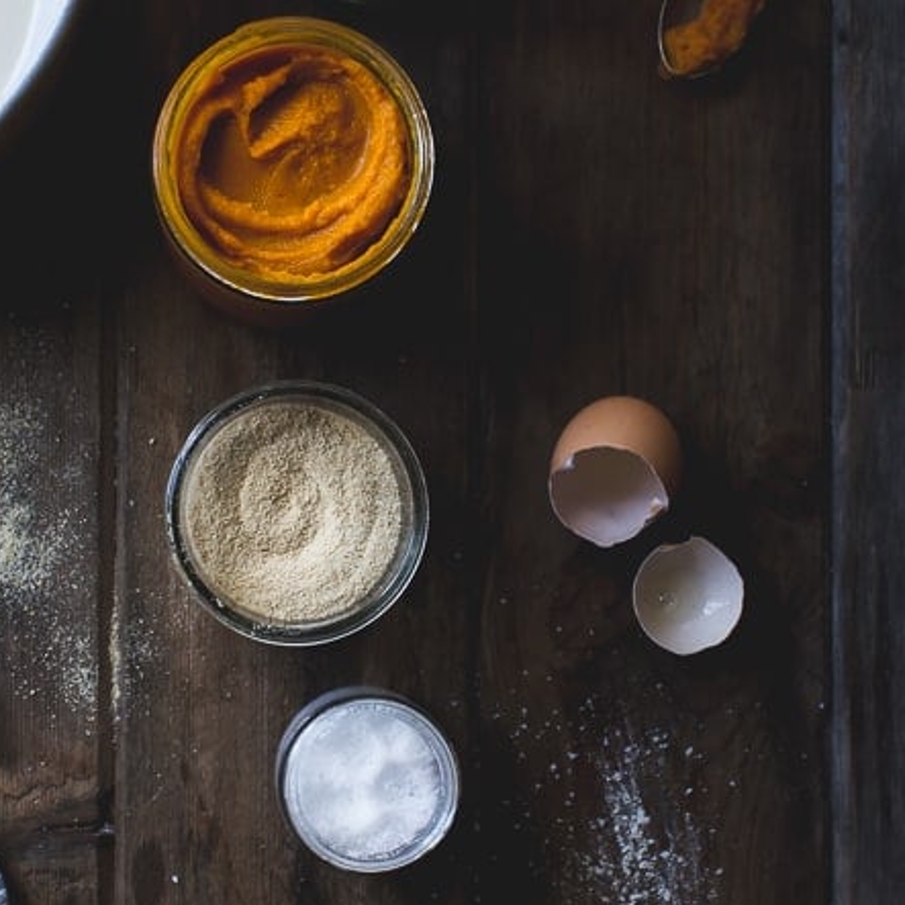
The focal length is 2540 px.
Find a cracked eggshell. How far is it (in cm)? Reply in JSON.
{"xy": [613, 468], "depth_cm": 82.5}
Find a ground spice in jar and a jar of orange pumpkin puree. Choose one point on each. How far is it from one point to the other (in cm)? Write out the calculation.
Ground spice in jar: at (293, 511), depth ≈ 82.3 cm
Jar of orange pumpkin puree: at (291, 168), depth ≈ 80.8 cm
Offset across the image ≈ 11.0 cm
Depth offset = 82.3 - 80.8 = 1.5 cm
Straight-line distance = √(offset across the image² + depth offset²) = √(11.0² + 1.5²) = 11.1 cm
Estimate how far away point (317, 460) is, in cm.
82.3
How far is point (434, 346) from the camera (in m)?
0.842
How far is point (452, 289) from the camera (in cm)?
84.2
